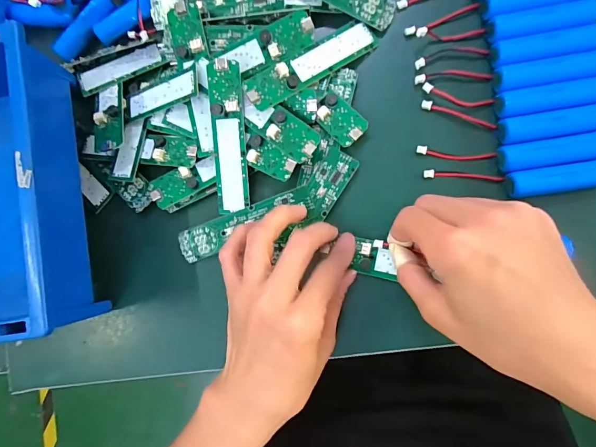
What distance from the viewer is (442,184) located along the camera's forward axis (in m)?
0.281

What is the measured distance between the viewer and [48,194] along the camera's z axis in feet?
0.815

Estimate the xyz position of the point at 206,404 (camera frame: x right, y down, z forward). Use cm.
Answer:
(-6.6, 13.0, 26.0)

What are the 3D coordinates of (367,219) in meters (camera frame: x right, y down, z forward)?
(0.054, -0.003, 0.286)

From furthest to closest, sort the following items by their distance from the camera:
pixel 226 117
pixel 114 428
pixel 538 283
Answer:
pixel 114 428 → pixel 226 117 → pixel 538 283

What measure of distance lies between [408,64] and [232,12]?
5.70 inches

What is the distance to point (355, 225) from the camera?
28.7 cm

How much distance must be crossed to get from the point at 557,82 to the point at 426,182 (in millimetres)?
107

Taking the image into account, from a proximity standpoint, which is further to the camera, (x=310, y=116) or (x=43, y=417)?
(x=43, y=417)

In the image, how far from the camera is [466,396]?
0.376 meters

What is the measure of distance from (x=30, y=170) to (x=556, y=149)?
13.92 inches

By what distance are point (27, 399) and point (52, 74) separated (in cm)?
133.5

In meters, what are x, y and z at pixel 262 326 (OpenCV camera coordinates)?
(-0.023, 0.065, 0.229)

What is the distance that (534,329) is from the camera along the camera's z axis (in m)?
0.184

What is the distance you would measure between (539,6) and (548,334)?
0.752ft

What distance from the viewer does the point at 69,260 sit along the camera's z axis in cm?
26.2

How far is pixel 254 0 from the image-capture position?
0.279 meters

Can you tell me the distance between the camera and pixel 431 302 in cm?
22.3

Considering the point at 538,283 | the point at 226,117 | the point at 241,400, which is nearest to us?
the point at 538,283

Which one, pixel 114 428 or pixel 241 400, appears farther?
pixel 114 428

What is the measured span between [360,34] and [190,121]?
0.150 m

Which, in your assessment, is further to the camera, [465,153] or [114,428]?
[114,428]

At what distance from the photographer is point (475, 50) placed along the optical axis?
0.931ft
